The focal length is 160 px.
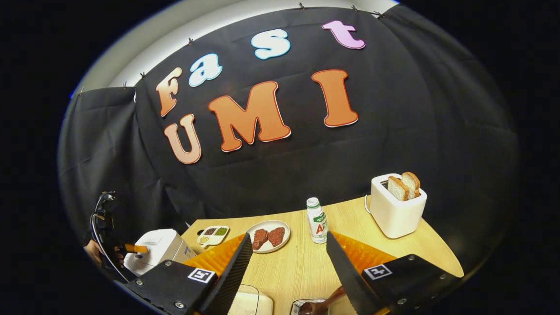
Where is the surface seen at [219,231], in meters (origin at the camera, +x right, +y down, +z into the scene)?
(-0.309, 0.417, 0.673)

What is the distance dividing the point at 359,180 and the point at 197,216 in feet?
3.74

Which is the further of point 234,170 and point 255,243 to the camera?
point 234,170

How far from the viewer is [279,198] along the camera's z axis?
2.653 feet

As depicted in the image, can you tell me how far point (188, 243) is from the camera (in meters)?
0.60

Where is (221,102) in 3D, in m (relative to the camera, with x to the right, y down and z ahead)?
(-0.297, -0.317, 0.715)

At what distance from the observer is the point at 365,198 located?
62.5cm

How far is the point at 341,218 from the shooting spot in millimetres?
564

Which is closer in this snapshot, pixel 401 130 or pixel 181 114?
pixel 401 130

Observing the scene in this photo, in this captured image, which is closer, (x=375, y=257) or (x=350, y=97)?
(x=375, y=257)

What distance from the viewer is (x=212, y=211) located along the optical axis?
948 millimetres

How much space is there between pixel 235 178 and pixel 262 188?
160 millimetres

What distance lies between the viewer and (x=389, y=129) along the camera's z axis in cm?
61.3

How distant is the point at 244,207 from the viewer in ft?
2.86

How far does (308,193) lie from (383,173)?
411 millimetres

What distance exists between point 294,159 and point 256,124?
0.841ft

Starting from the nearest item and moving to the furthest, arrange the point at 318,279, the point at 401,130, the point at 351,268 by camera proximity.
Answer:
the point at 351,268 < the point at 318,279 < the point at 401,130

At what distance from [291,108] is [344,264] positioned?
682mm

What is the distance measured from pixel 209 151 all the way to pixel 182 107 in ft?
1.19

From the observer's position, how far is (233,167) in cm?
80.7

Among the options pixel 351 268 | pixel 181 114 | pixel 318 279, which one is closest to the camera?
pixel 351 268

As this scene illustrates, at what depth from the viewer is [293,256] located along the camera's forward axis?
0.42 metres

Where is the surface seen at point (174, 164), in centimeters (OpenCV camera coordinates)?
(-71.2, 4.0, 88.8)
